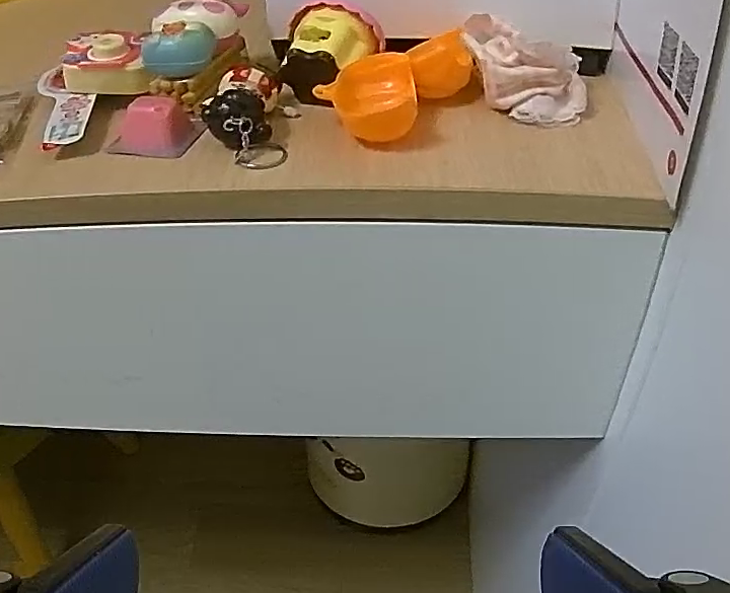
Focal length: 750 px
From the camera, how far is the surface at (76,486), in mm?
about 1125 mm
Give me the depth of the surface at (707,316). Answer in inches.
about 12.0 in
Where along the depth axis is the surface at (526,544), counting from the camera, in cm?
about 66.7 cm
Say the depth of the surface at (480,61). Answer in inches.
about 15.0 in
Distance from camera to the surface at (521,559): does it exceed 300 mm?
yes
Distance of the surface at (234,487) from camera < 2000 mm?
yes
